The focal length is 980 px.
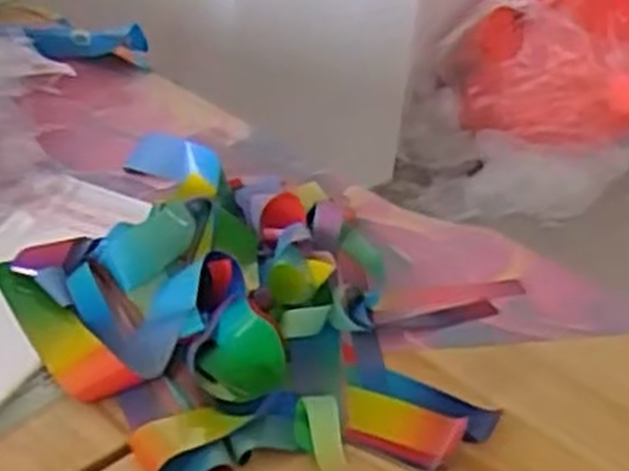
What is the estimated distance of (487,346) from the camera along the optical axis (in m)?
0.735

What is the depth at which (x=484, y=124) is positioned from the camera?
211.6 cm

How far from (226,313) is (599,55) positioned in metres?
1.527

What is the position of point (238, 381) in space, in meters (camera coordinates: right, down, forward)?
(-0.053, 0.102, 0.688)

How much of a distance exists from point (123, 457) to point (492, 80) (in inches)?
63.37

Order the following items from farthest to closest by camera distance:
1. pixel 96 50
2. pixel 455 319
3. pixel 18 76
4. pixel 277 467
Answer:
pixel 96 50 > pixel 18 76 > pixel 455 319 > pixel 277 467

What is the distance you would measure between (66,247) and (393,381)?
29.1cm

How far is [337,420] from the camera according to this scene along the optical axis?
0.632 m

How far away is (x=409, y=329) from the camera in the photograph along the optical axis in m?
0.753

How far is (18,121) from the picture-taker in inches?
38.79

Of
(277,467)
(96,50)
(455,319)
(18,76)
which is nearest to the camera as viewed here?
(277,467)

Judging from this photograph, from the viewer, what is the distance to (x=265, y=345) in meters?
0.694

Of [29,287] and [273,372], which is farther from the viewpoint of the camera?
[29,287]

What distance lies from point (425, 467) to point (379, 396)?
6.6cm

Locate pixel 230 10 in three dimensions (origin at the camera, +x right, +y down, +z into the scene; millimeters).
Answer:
(-172, -462, 1996)

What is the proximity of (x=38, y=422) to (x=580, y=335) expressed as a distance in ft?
1.321

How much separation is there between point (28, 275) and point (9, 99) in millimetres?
282

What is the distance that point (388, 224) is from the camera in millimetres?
869

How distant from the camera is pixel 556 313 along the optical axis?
77.9cm

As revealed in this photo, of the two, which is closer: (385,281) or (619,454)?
(619,454)

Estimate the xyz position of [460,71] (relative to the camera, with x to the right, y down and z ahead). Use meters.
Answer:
(0.342, -0.384, 2.303)

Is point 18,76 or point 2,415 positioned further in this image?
point 18,76

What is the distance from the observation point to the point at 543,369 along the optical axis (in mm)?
717
